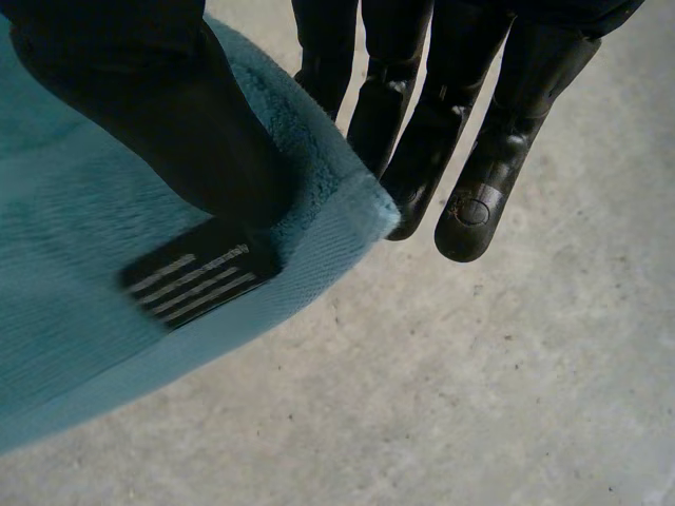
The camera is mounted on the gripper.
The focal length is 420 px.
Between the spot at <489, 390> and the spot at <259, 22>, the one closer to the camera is the spot at <259, 22>.
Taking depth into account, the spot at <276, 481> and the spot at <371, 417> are 15 cm apart.
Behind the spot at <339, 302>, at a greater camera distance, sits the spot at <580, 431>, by 14 cm.
